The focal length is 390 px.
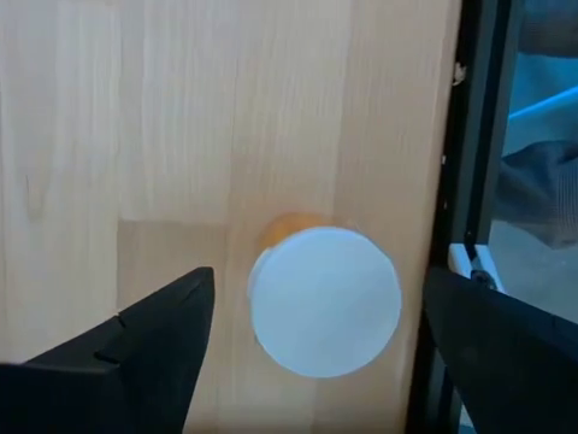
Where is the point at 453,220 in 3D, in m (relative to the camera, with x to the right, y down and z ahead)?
(0.075, 0.001, 0.179)

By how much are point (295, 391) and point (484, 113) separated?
0.154 metres

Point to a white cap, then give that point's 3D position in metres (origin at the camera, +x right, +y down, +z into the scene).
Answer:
[328, 300], at (0.011, 0.024, 0.110)

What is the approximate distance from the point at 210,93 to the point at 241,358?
0.118 m

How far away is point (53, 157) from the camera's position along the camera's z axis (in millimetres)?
159

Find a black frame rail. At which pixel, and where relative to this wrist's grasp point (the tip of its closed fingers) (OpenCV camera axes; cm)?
(471, 144), offset (7.4, -5.3, 6.8)

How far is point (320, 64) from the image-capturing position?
0.546 feet

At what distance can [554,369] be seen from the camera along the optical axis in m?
0.061

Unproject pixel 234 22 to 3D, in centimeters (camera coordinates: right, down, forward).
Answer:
(-2.3, -8.0, 16.1)

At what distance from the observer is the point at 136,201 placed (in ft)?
0.541

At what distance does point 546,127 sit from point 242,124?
1088mm

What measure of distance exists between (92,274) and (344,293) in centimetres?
11.6

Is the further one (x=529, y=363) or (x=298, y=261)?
(x=298, y=261)

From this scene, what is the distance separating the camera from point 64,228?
163mm

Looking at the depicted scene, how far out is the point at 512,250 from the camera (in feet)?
3.347

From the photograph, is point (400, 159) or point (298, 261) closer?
point (298, 261)

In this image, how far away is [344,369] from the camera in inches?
4.45

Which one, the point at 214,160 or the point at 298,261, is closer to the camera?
the point at 298,261

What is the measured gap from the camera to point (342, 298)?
0.110 metres
